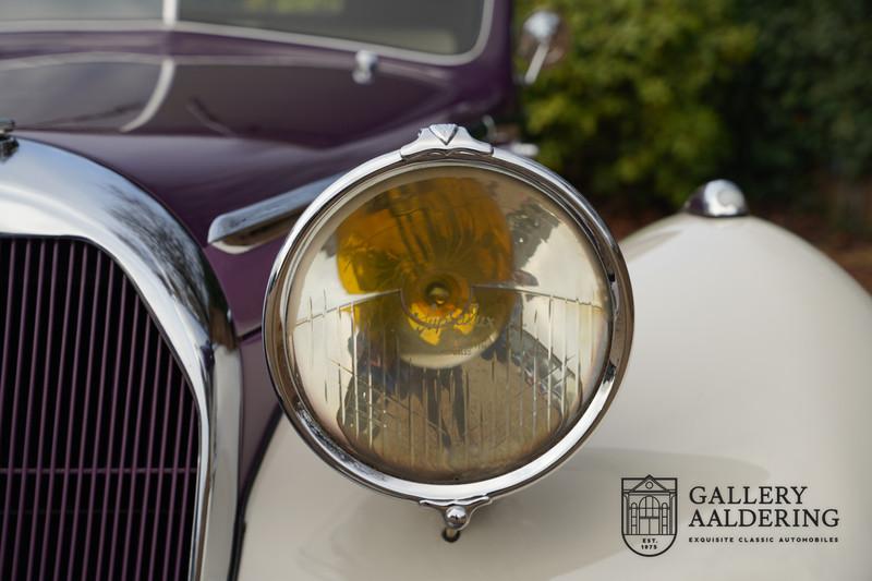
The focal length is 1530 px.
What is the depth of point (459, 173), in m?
1.374
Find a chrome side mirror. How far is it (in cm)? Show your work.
Position in the image: (542, 43)
Edge pixels: (530, 84), (552, 11)
Apparent size = √((552 - 530)² + (84 - 11)²) = 76 px
Actual size ≈ 13.0 cm
Distance from the camera = focal length · actual size / apparent size = 1530 · 13.0 / 76 = 261.7 cm
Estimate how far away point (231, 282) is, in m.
1.622
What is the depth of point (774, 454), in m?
1.518
